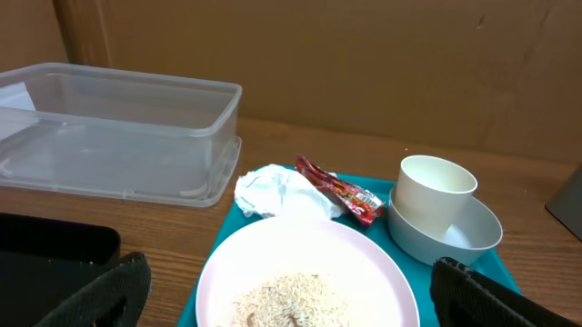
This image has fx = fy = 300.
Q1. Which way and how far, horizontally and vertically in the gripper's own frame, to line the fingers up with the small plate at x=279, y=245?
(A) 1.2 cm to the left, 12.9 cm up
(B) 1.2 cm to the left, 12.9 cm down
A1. (B)

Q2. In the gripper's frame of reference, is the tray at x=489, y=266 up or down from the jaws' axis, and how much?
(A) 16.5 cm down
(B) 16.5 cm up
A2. (A)

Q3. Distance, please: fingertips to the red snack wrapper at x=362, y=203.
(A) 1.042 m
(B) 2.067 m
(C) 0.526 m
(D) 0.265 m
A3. (D)

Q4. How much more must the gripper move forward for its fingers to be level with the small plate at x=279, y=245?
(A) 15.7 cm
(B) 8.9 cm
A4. (A)

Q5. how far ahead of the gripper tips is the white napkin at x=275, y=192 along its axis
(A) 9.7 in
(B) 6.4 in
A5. (A)

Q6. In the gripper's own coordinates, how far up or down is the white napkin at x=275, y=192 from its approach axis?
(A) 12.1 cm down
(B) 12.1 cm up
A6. (A)

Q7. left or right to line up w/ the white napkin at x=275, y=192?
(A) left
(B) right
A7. (A)

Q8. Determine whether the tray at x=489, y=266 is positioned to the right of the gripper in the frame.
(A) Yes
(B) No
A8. (A)

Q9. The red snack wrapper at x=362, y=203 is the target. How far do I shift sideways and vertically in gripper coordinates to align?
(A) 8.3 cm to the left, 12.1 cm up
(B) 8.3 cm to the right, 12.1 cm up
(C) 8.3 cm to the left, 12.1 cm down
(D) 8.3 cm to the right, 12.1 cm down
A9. (D)

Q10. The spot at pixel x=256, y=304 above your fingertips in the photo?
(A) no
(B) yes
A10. (A)

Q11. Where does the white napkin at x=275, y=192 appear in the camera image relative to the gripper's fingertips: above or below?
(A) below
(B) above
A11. (B)

